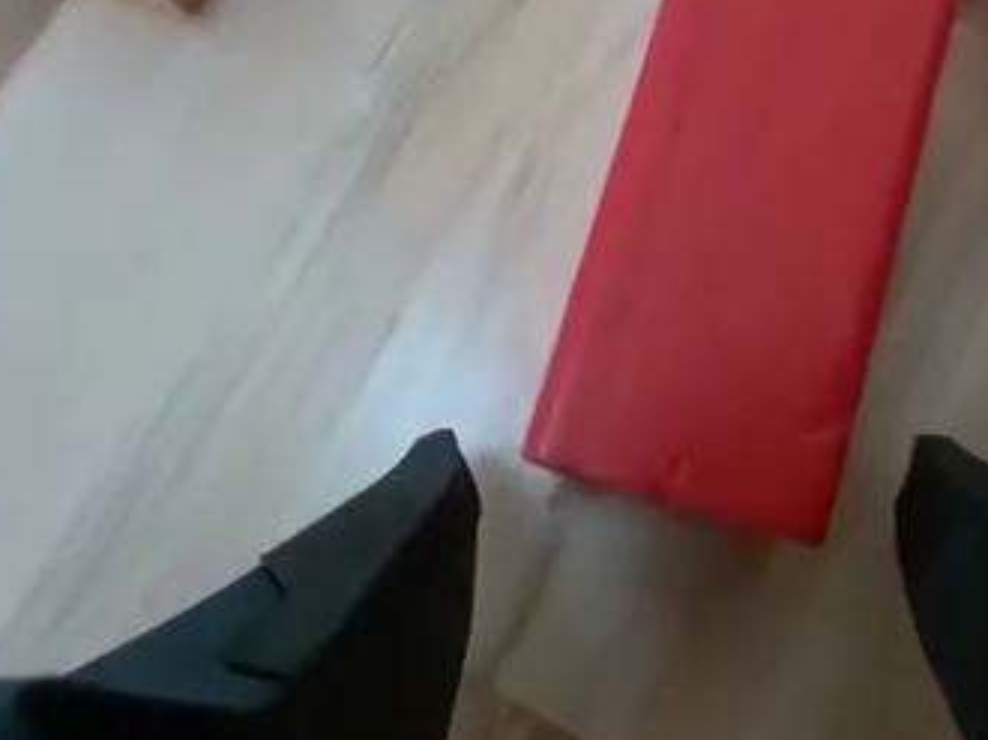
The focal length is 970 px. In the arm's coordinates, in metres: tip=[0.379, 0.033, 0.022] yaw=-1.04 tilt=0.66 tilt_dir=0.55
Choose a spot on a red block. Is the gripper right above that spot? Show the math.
Red block: pixel (741, 223)
Where the gripper would land: (683, 489)
Error right in the picture ≈ 0.006 m
Error up in the picture ≈ 0.023 m
Picture right, in the arm's axes = (cos(yaw), sin(yaw)) = (cos(-1.04), sin(-1.04)) = (0.506, -0.862)
Picture up, in the arm's axes = (-sin(yaw), cos(yaw)) = (0.862, 0.506)
Move = error right × picture right + error up × picture up = 0.006 × (0.506, -0.862) + 0.023 × (0.862, 0.506) = (0.023, 0.006) m
New position = tip + move = (0.379, 0.033) + (0.023, 0.006) = (0.402, 0.039) m
Distance to move = √(0.023² + 0.006²) = 0.024 m
Lined up (within 0.02 m)? 0.024 ≥ 0.02, so no
